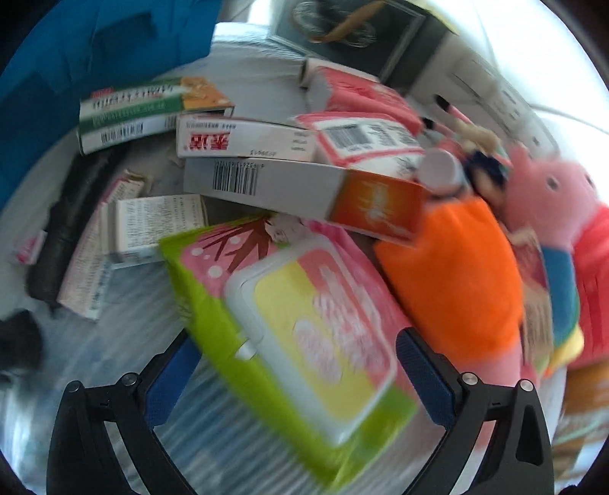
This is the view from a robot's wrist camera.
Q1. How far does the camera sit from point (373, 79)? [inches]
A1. 8.8

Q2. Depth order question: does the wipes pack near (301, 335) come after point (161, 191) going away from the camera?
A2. no

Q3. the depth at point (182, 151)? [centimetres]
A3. 8.4

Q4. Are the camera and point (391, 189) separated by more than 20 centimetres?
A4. no

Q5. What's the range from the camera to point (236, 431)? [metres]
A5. 0.105

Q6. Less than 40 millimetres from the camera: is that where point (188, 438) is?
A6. no

